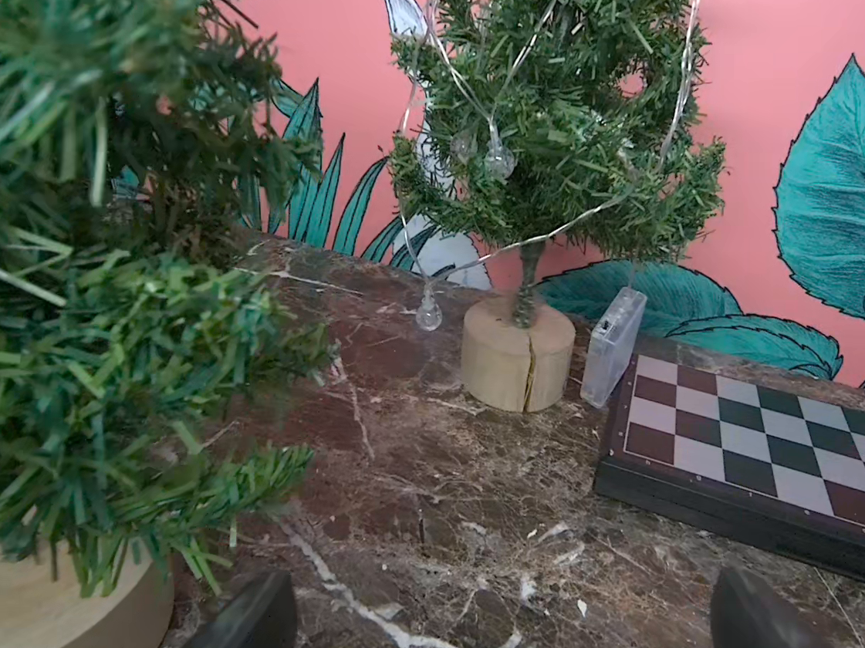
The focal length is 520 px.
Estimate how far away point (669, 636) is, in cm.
27.0
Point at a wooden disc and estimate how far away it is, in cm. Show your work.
Position in the image: (514, 362)
Edges: (462, 344), (568, 363)
Size in pixels = sqrt((568 - 462)**2 + (363 - 344)**2) = 108 px
Real size ~ 8.6 cm
Depth = focal length * real size / size in pixels = 520 * 8.6 / 108 = 41.4 cm
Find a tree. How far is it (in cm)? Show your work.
Position in the image: (550, 73)
Edges: (394, 40), (703, 46)
Size in pixels = sqrt((703 - 394)**2 + (46 - 40)**2) = 309 px
Real size ~ 19.5 cm
Depth = focal length * real size / size in pixels = 520 * 19.5 / 309 = 32.8 cm
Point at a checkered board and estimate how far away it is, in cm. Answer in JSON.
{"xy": [833, 484], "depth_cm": 33.8}
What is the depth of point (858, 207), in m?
0.481
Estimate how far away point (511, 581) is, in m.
0.288
